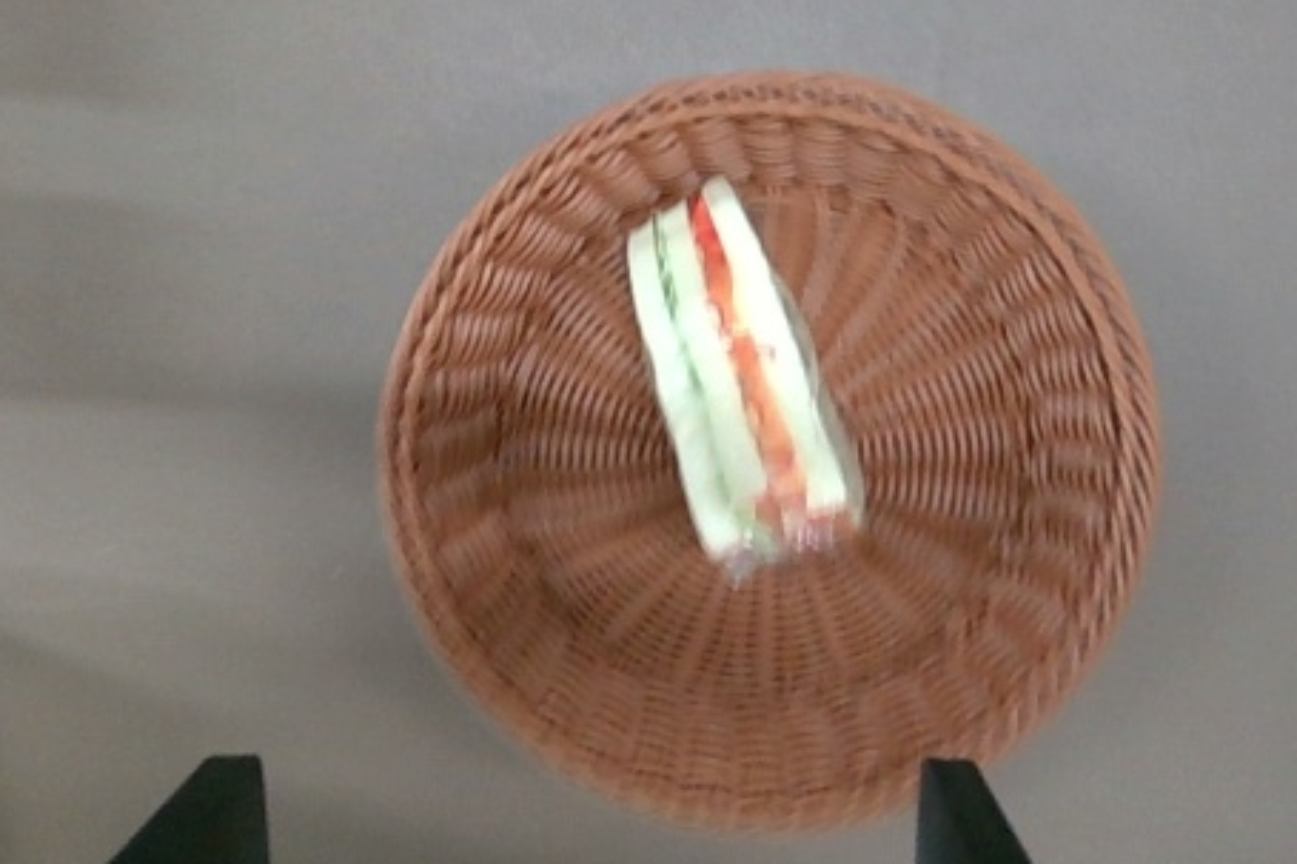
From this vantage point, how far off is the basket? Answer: roughly 46.7 centimeters
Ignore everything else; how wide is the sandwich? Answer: roughly 5.6 centimeters
